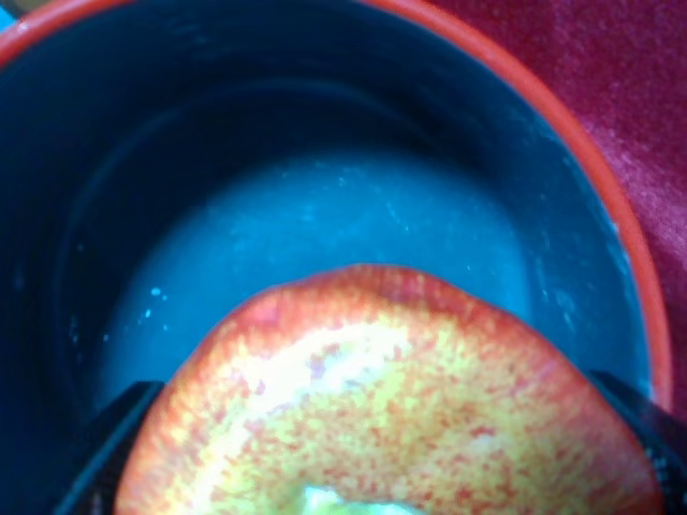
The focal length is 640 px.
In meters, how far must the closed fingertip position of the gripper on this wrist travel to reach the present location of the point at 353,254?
0.07

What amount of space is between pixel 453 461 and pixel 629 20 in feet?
0.46

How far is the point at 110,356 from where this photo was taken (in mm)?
182

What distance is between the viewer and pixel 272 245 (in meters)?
0.18

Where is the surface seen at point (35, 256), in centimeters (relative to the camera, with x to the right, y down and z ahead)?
(-7.5, -0.1, 16.1)

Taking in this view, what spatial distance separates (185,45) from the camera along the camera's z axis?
0.431 ft

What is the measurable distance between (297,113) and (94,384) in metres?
0.09

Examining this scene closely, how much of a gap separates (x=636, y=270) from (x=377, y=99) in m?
0.08

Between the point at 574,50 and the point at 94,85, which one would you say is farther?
the point at 574,50

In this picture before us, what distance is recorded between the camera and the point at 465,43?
0.11m

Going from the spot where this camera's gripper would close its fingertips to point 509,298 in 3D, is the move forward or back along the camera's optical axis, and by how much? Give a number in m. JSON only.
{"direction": "forward", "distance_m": 0.053}

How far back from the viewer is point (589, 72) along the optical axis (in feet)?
0.56

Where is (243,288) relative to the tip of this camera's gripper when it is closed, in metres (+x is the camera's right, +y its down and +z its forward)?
(-0.032, -0.024, 0.060)

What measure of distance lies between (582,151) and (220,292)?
0.347 ft

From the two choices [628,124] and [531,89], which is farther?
[628,124]

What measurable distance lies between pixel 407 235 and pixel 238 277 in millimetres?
48

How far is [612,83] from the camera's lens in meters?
0.17

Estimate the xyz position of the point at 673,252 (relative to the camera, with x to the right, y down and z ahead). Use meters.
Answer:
(0.089, -0.003, 0.176)

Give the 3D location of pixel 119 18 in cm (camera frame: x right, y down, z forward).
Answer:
(-3.9, -4.3, 11.4)

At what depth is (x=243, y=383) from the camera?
3.13 inches

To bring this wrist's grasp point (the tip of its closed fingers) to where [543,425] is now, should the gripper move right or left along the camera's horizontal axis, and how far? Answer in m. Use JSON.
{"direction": "right", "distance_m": 0.020}

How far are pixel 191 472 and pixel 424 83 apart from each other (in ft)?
0.30

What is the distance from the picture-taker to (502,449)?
8.0cm

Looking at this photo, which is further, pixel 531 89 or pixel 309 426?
pixel 531 89

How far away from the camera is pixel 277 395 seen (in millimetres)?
79

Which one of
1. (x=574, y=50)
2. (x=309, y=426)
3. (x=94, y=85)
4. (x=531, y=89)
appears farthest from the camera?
(x=574, y=50)

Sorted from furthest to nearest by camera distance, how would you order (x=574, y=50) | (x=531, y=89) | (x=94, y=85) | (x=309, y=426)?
1. (x=574, y=50)
2. (x=94, y=85)
3. (x=531, y=89)
4. (x=309, y=426)
